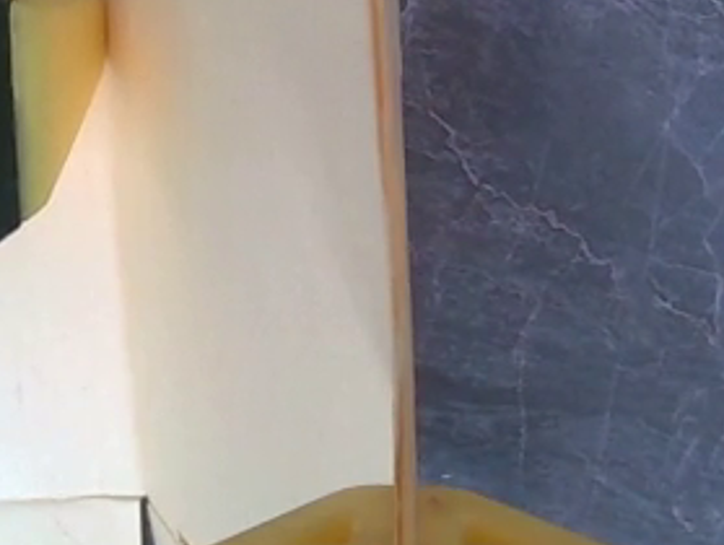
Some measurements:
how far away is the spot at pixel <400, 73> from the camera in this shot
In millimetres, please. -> approximately 182 millimetres
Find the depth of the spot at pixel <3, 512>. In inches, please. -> approximately 8.8 inches
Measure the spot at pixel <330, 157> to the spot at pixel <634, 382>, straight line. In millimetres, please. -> approximately 83 millimetres
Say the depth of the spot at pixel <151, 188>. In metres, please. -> approximately 0.185 metres
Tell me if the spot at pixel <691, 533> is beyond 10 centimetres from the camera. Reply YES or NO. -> YES
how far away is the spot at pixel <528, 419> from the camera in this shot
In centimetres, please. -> approximately 21.0 centimetres
